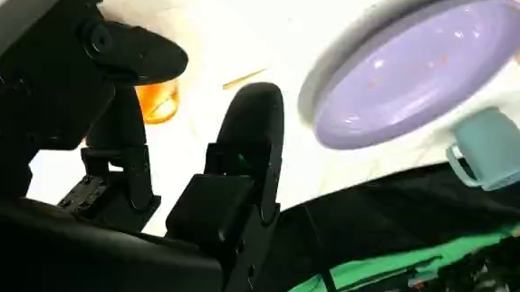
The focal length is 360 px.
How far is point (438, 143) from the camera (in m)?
0.545
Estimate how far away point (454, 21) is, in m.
0.289
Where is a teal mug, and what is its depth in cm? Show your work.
Position in the image: (489, 151)
Endpoints: (483, 110), (483, 189)
Span in the image = 189 - 110 = 79 px
True span ≈ 11.0 cm
Distance = focal length · true span / span in the image = 360 · 11.0 / 79 = 50.1 cm
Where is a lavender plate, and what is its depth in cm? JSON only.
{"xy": [410, 78], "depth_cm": 35.0}
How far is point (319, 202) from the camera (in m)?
0.883
